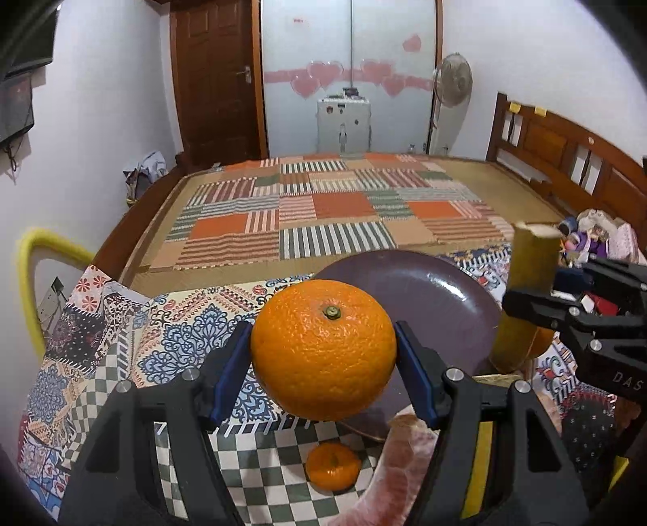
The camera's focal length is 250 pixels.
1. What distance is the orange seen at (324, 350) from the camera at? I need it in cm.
8
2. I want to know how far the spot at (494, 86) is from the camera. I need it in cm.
104
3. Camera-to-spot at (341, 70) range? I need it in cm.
150
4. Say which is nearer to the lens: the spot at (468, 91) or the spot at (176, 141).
spot at (468, 91)
